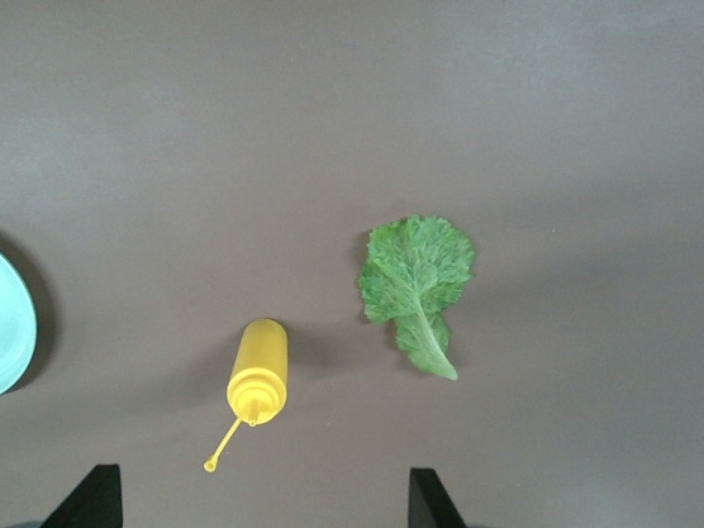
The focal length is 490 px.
Input: Quick one, camera's view: which side of the green lettuce leaf is closer to the gripper, left or right?
Output: left
Input: If a tool sweeps the yellow squeeze bottle at (257,386) rightward in the camera image, does the yellow squeeze bottle at (257,386) get closer to the green lettuce leaf?
Output: yes
Input: Cutting away the image from the bottom up, is the yellow squeeze bottle at (257,386) gone before the green lettuce leaf?
Output: yes
